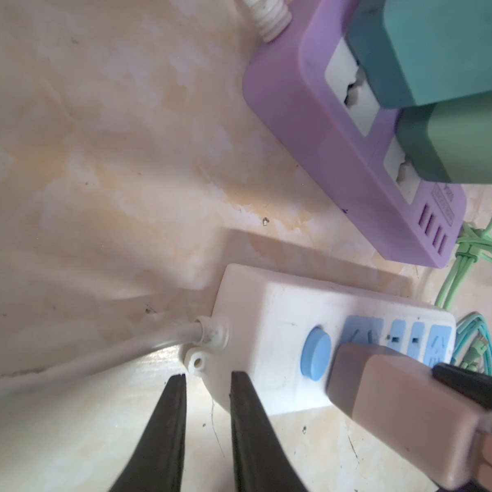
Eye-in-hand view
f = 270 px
Query: The plug near [405, 409] sits on which side of the fingers, left or right?
Result: right
Query: To get my fingers lined up with the strip near [260, 306], which way and how far do I move sideways? A rough figure will do.
Result: right by 2 cm
Query: Using the camera on my hand, how far up or down is the strip near [260, 306] from where I point? A rough figure will do.
Result: up by 2 cm
